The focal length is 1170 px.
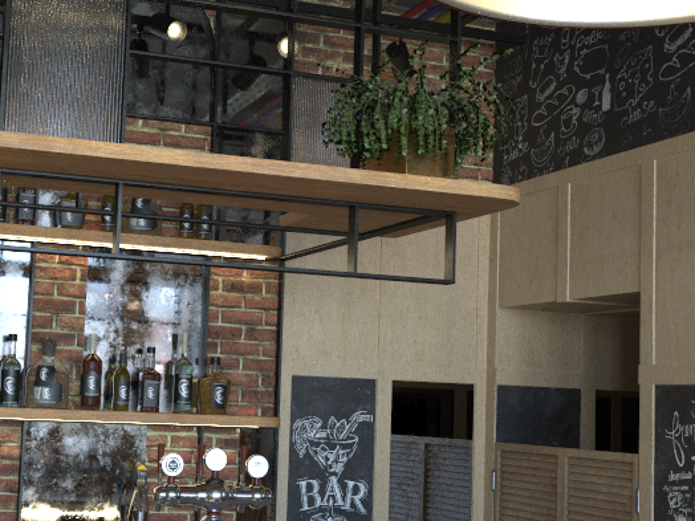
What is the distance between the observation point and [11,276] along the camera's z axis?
449cm

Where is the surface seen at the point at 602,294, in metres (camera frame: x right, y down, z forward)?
(0.97, 0.13, 4.64)

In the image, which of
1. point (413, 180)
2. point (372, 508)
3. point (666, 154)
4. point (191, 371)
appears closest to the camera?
point (413, 180)

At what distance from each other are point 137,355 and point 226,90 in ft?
3.90

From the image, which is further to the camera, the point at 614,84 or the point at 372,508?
the point at 372,508

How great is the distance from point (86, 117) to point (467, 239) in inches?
98.6

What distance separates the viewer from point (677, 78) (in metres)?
4.39

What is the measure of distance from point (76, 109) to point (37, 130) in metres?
0.13

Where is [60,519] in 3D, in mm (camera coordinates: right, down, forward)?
(-1123, 1018, 4477)

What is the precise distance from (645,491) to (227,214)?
1.95 meters

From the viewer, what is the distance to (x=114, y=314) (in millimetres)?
4651

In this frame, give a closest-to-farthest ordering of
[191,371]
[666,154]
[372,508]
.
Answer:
[666,154]
[191,371]
[372,508]

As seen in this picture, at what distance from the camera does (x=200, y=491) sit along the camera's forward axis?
3247 mm

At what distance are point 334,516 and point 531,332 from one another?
4.01 feet

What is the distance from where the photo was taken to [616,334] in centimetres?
556

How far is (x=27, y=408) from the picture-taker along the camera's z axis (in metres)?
4.30

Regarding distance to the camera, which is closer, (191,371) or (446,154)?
(446,154)

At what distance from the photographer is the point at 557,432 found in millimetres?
5373

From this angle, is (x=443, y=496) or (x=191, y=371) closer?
(x=191, y=371)

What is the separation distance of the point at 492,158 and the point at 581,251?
0.85m

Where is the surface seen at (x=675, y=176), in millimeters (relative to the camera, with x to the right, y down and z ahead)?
(1150, -294, 4328)

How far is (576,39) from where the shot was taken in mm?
4968

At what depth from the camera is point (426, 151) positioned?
335cm
